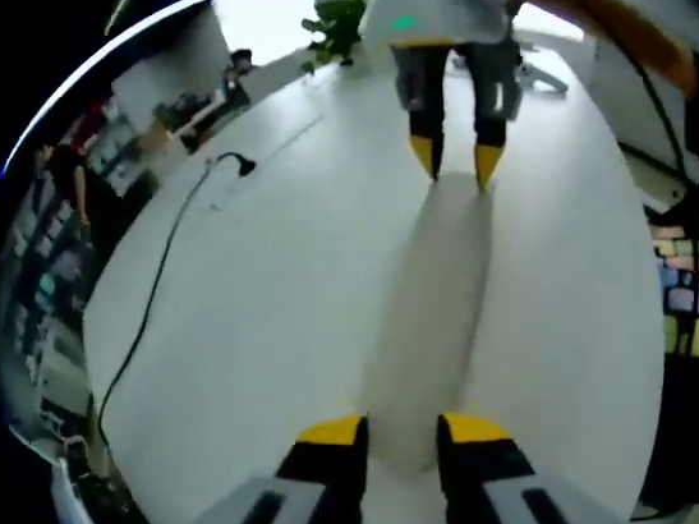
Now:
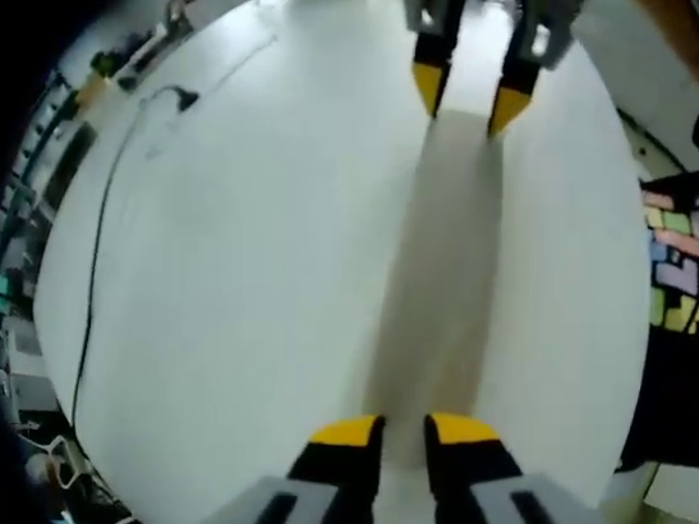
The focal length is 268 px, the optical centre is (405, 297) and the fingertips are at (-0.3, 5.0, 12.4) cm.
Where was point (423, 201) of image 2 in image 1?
[421, 246]
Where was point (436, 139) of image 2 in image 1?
[437, 197]
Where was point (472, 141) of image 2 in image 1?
[467, 195]
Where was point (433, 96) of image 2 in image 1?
[430, 161]
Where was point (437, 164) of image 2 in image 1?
[436, 217]
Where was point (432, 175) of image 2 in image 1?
[431, 227]
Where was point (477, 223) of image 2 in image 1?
[466, 259]
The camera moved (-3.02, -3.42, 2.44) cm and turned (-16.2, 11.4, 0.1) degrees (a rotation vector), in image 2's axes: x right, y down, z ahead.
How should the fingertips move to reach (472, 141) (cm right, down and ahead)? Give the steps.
Match in image 1: (467, 195)
Lens distortion: large, but it has little effect on this depth
With the camera's turn undone = (467, 195) rotated by (16.2, -11.4, -0.1) degrees = (418, 99)
Parallax in x = 418 − 472 = -54 px
Pixels from centre = 418 − 405 = 13 px
Depth = (focal length × move right − pixels from centre × move ahead) ÷ parallax = (268 × (-3.02) − 13 × 2.44) ÷ (-54) = (-809.36 − 31.72) ÷ (-54) = -841.08 ÷ (-54) = 15.6 cm
Right of the camera ≈ 4.5 cm
Down from the camera ≈ -10.6 cm
Offset = (right, down, depth) − fingertips = (4.5, -10.6, 15.6) − (-0.3, 5.0, 12.4) = (4.8, -15.6, 3.2) cm
Between the fingers? no
